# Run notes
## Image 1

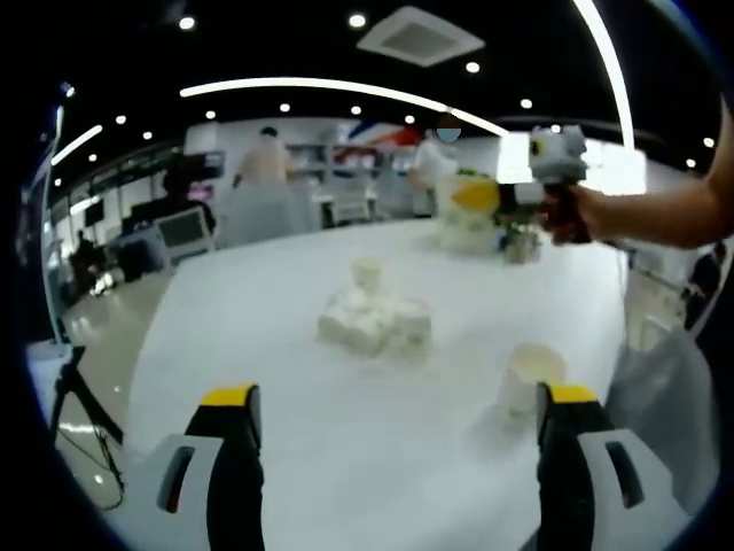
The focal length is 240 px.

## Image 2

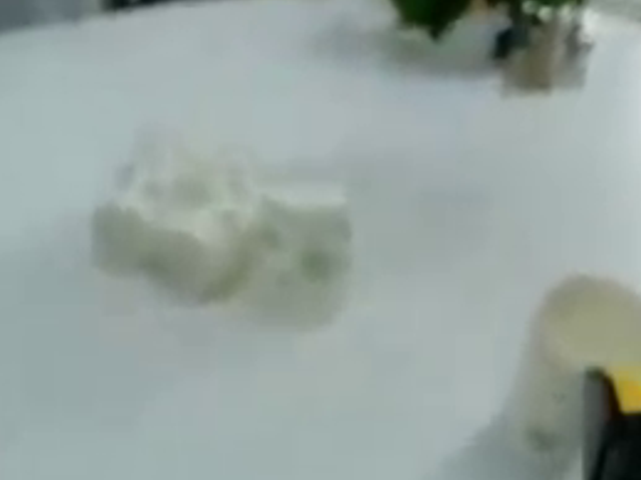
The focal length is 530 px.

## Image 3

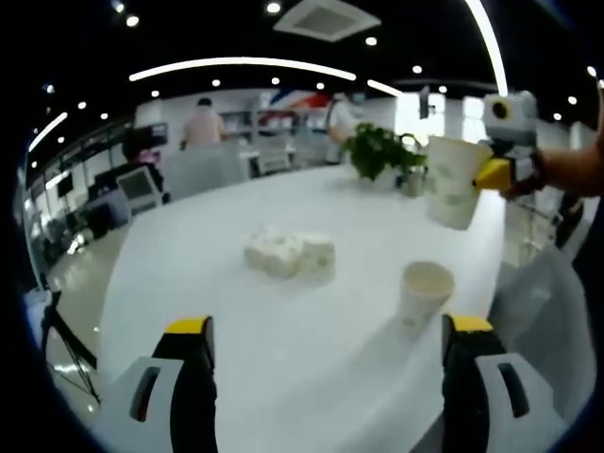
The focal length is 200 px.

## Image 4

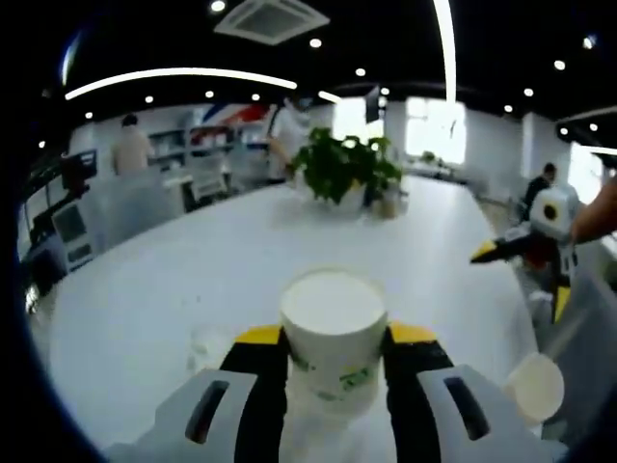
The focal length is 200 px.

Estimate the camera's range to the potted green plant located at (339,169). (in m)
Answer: 0.595 m.
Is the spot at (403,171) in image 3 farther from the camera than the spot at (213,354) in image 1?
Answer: Yes.
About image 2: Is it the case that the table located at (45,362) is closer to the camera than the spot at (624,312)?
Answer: No.
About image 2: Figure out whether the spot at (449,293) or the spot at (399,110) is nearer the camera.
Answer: The spot at (449,293).
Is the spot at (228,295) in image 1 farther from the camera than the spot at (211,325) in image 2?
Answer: Yes.
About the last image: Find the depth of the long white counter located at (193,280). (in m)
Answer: 0.363 m.
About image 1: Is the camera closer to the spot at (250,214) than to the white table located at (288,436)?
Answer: No.
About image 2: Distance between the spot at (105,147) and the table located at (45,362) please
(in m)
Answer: 0.290 m.
